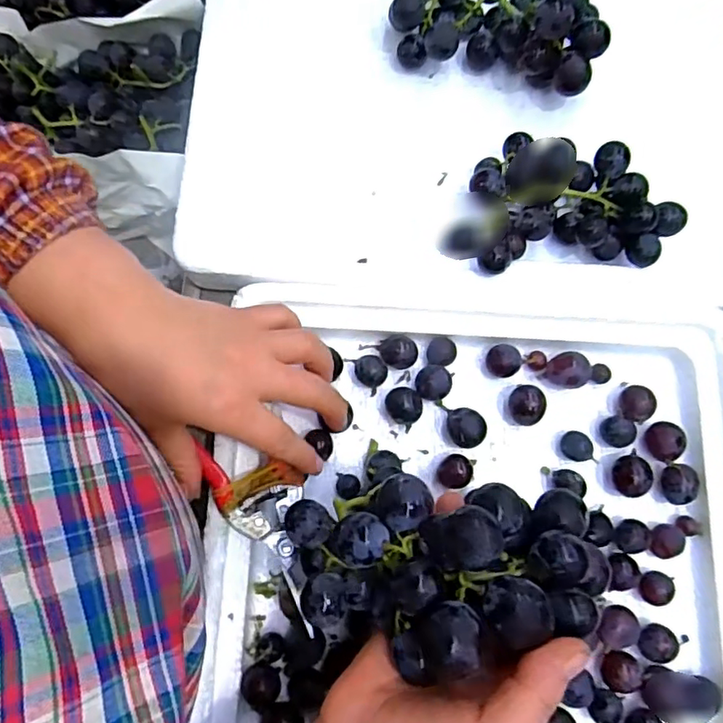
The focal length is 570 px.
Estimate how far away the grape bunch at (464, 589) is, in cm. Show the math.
Edges: (293, 563), (607, 563)
Physical size ≈ 14.9 cm
Size in the image = 607 − 293 = 314 px
Distance from the camera = focal length × physical size / size in the image = 570 × 14.9 / 314 = 27.0 cm
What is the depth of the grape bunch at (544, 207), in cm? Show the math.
Edges: (447, 228), (688, 218)
Physical size ≈ 18.1 cm
Size in the image = √((688 − 447)² + (228 − 218)²) = 241 px
Distance from the camera = focal length × physical size / size in the image = 570 × 18.1 / 241 = 42.8 cm
